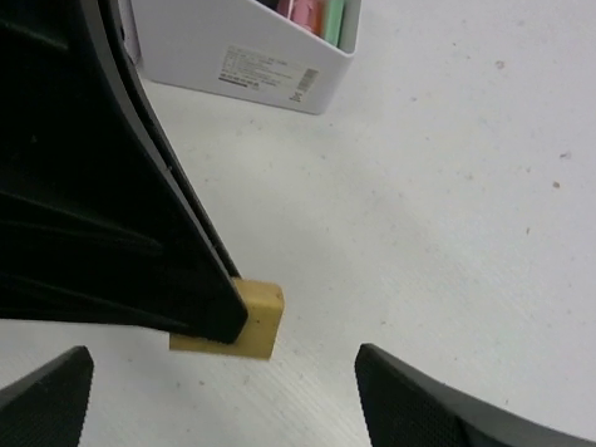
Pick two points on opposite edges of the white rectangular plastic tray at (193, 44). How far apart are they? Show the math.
Real span ~ 14.5 cm
Edge pixels: (139, 47), (355, 47)
Span in pixels = 355 - 139 = 216 px
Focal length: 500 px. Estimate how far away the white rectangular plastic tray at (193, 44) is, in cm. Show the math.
Distance = focal length * real span / span in pixels = 500 * 14.5 / 216 = 33.6 cm
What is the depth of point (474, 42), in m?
0.40
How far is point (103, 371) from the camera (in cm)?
32.9
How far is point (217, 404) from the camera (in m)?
0.33
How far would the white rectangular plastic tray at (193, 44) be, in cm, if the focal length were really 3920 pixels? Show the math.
Distance = focal length * real span / span in pixels = 3920 * 14.5 / 216 = 263.1 cm
